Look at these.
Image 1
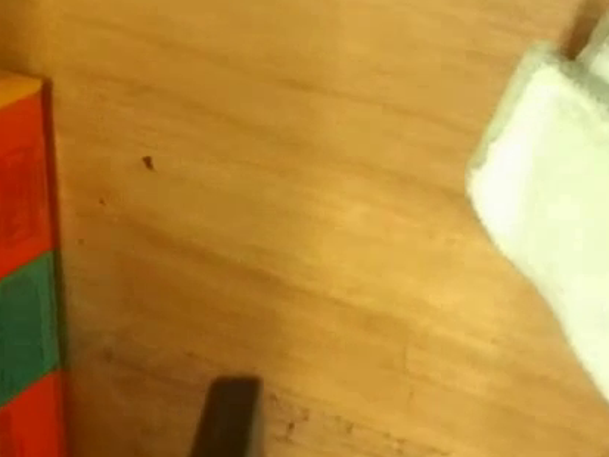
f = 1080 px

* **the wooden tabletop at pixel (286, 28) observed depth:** 32.5 cm.
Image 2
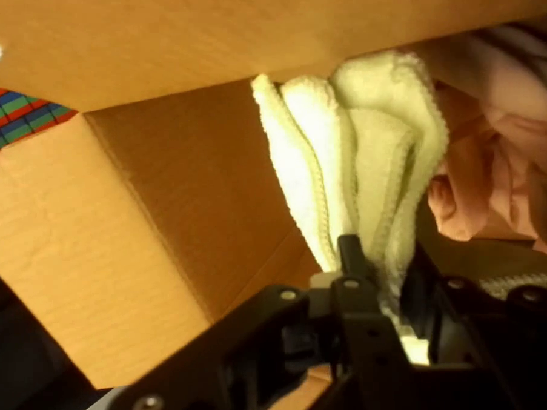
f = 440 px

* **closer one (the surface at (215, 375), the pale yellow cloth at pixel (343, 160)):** The surface at (215, 375).
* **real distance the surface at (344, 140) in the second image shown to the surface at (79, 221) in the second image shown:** 21.9 cm.
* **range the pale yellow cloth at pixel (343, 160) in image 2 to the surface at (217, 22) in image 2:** 6.3 cm.
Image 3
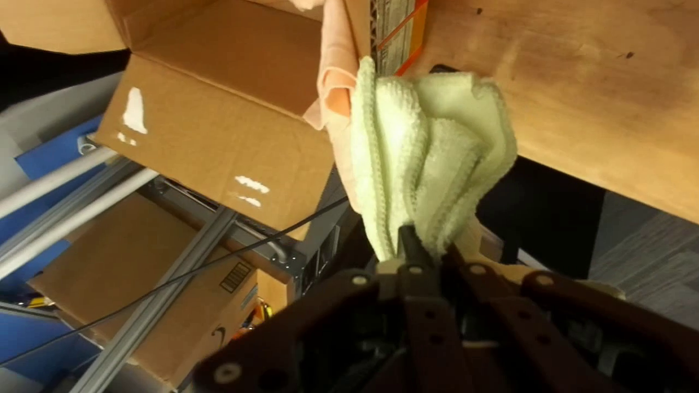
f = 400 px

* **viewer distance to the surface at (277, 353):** 9.0 cm.
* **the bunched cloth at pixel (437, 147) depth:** 15.7 cm.
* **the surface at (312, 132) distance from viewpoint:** 37.9 cm.
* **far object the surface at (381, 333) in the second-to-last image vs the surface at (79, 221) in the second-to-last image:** The surface at (79, 221) in the second-to-last image.
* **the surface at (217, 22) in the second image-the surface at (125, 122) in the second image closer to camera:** The surface at (217, 22) in the second image.
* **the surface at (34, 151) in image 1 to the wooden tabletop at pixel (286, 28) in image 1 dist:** 10.5 cm.
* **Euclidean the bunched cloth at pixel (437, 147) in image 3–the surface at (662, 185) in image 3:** 40.0 cm.
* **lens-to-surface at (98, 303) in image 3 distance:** 91.9 cm.
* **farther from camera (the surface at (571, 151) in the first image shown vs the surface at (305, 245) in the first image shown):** The surface at (305, 245) in the first image shown.
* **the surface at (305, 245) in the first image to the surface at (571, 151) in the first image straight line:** 11.4 cm.
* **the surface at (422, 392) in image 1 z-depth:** 34.8 cm.
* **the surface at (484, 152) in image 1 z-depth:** 27.8 cm.
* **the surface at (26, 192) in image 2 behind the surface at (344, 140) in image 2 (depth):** 13.4 cm.
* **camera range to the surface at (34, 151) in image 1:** 37.5 cm.
